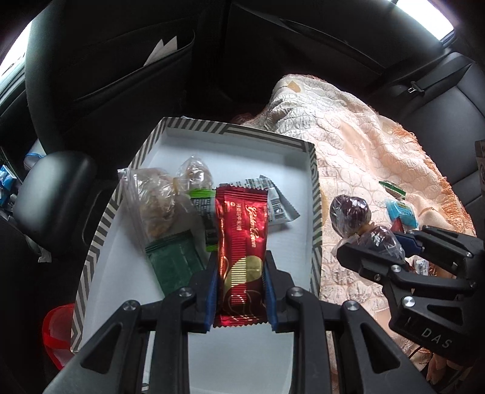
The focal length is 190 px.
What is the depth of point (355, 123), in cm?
41.1
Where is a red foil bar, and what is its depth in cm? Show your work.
Pixel: (241, 242)
Opposite edges: (218, 255), (265, 255)
Size in pixels = 265 - 218 = 47 px
Actual size ~ 2.7 cm
Distance from the camera = focal length * actual size / size in pixels = 190 * 2.7 / 47 = 10.9 cm
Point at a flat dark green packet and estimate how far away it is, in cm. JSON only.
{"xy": [173, 261], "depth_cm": 17.2}
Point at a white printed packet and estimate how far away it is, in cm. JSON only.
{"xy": [273, 200], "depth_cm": 20.2}
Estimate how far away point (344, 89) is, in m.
0.507
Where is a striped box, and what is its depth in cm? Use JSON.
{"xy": [315, 194], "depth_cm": 20.8}
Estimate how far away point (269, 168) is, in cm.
24.9
